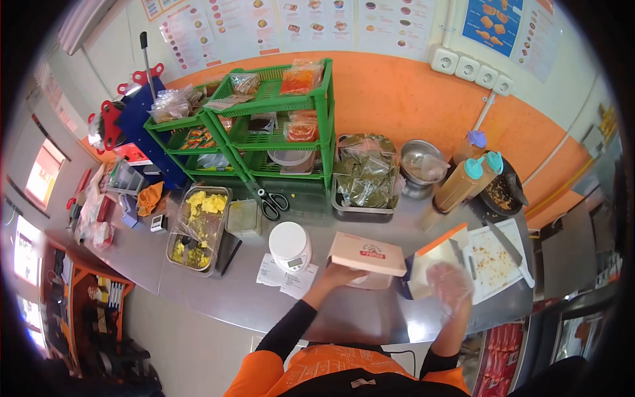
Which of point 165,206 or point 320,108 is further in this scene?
point 165,206

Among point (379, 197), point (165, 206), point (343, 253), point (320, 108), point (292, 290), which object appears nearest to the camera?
point (320, 108)

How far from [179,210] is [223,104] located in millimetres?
433

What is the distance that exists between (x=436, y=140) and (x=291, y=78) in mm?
661

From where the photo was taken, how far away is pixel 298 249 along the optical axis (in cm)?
56.7

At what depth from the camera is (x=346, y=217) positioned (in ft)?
2.189

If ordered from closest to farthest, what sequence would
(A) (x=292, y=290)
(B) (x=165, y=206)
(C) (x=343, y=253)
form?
(C) (x=343, y=253)
(A) (x=292, y=290)
(B) (x=165, y=206)

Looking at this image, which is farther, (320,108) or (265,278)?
(265,278)

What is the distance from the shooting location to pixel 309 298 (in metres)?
0.408

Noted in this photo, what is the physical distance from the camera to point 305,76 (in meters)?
0.431

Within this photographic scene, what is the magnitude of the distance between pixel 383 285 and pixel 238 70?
726 mm

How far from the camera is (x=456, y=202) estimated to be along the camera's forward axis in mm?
529

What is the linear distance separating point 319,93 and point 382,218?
1.478 feet

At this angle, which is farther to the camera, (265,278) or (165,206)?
(165,206)

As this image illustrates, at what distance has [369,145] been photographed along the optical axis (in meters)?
0.652

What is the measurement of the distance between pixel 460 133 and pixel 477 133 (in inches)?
9.60

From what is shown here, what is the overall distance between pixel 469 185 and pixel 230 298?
2.524ft

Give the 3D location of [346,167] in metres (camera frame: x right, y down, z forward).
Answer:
(0.093, -0.122, 0.646)

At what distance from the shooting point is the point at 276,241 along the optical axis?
22.75 inches

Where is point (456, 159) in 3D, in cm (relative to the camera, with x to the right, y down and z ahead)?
(49.3, -16.4, 58.9)

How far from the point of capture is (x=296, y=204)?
66.4cm

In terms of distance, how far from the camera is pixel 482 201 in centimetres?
60.5

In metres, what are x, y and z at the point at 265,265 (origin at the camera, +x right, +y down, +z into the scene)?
(-0.153, 0.178, 0.575)
